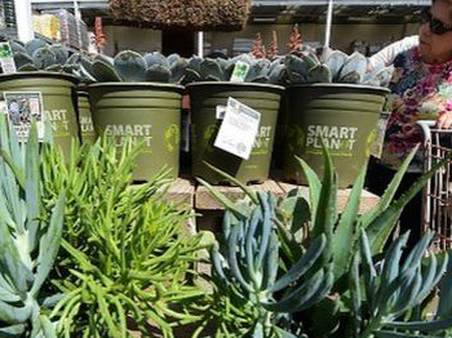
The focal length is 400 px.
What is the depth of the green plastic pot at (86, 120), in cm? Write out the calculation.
Endpoints: (80, 90), (89, 142)
Physical size ≈ 13.3 cm
Size in the image = √((89 − 80)² + (142 − 90)²) = 53 px
Distance = focal length × physical size ÷ size in the image = 400 × 13.3 ÷ 53 = 100.4 cm
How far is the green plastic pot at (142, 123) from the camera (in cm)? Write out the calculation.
Endpoints: (137, 82), (137, 181)
Physical size ≈ 20.6 cm
Size in the image = 181 − 82 = 99 px
Distance = focal length × physical size ÷ size in the image = 400 × 20.6 ÷ 99 = 83.2 cm
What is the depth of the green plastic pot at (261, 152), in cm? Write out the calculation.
Endpoints: (224, 81), (224, 184)
Physical size ≈ 21.8 cm
Size in the image = 184 − 81 = 103 px
Distance = focal length × physical size ÷ size in the image = 400 × 21.8 ÷ 103 = 84.7 cm
